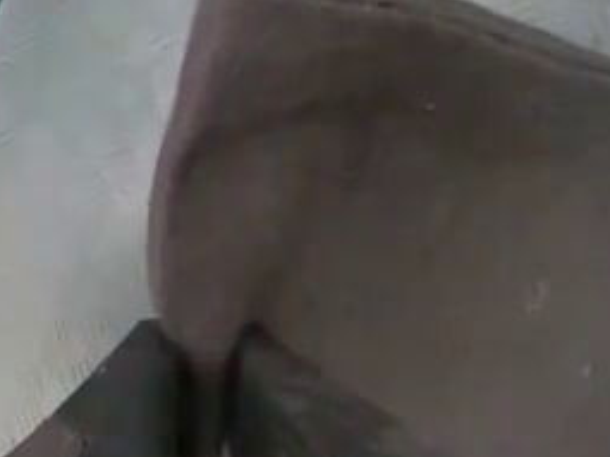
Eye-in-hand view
Find the depth of the spot at pixel (25, 17). In cm, please. 16.0
Find the depth of the spot at pixel (455, 41). In cm, please. 13.6
Give me the range from the camera to the spot at pixel (364, 261). In cm, please. 13.8
The spot at pixel (94, 250) is how far from the camera in cm? 15.9
At what distance from the camera does the spot at pixel (455, 345) appear in cm? 14.0
camera to the spot at pixel (510, 116) distance pls
In cm, please. 13.9
